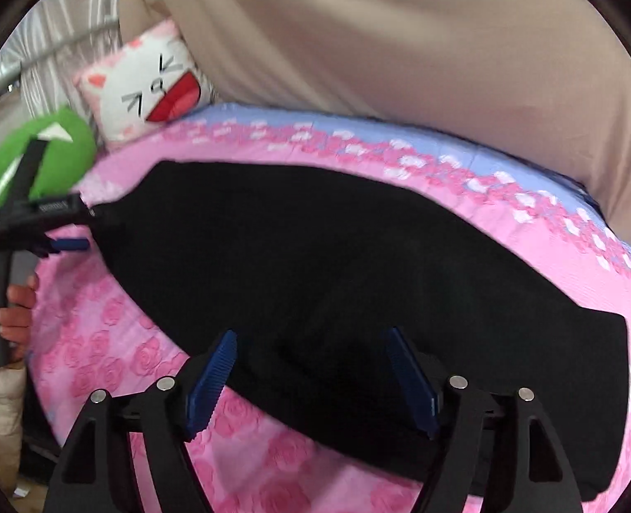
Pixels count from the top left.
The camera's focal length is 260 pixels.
the surface at (382, 165) vs the surface at (233, 329) closest ... the surface at (233, 329)
the black knit pants at (344, 286) z distance from camera ... 20.5 cm
